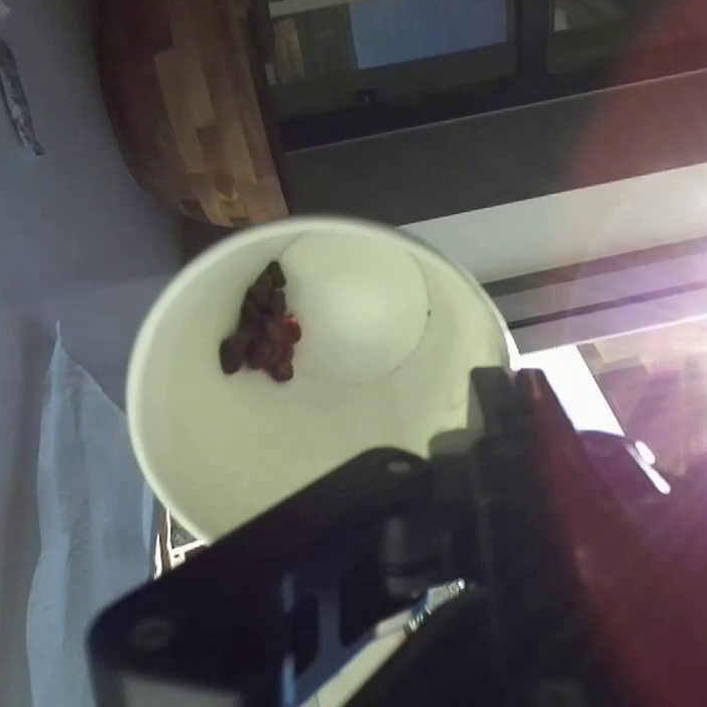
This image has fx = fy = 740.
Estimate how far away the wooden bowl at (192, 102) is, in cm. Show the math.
Physical size ~ 15.3 cm
Opposite edges: (107, 110), (266, 94)
Size in the image = sqrt((266 - 107)**2 + (110 - 94)**2) = 160 px
Distance from the camera = focal length * physical size / size in the image = 740 * 15.3 / 160 = 70.8 cm
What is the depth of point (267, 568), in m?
0.10
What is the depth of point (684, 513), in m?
0.10
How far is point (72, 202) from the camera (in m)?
0.56
